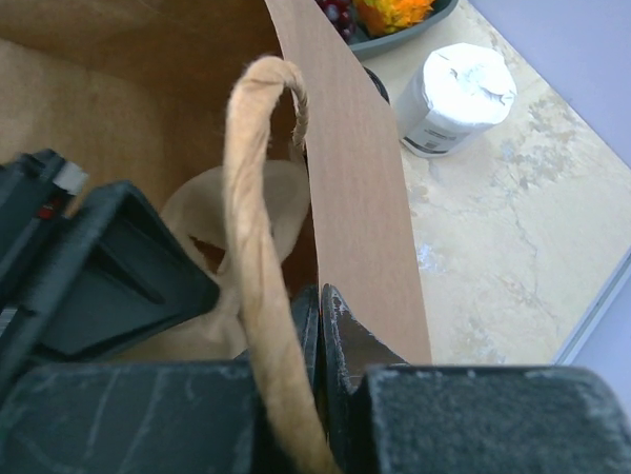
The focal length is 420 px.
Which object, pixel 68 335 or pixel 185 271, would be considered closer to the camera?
pixel 68 335

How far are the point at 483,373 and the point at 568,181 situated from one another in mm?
679

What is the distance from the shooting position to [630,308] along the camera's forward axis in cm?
58.1

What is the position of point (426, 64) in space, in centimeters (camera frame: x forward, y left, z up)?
(46.2, -12.5, 19.3)

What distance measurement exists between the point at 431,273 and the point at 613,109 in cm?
37.7

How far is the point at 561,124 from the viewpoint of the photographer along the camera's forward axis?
620mm

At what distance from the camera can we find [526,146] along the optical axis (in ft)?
1.96

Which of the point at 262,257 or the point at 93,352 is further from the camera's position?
the point at 93,352

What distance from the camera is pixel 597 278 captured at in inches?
22.65

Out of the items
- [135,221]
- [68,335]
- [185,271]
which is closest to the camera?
[68,335]

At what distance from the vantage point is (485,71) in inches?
18.37

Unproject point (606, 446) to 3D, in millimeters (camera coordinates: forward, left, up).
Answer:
(29, -21, -15)

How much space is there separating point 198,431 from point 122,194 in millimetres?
133

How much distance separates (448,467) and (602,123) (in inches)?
29.61

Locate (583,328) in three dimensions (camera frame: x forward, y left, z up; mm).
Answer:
(564, -376, -128)

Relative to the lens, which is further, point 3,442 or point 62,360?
point 62,360

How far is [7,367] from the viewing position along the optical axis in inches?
4.28

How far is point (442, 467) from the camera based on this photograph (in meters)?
0.03

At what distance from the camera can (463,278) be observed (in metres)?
0.53

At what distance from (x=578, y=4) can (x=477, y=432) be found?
2.265ft

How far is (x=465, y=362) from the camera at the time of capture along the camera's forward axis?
0.51 metres

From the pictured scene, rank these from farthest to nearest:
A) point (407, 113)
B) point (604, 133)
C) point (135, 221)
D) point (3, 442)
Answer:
point (604, 133) > point (407, 113) > point (135, 221) > point (3, 442)

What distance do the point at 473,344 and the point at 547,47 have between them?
0.45 metres
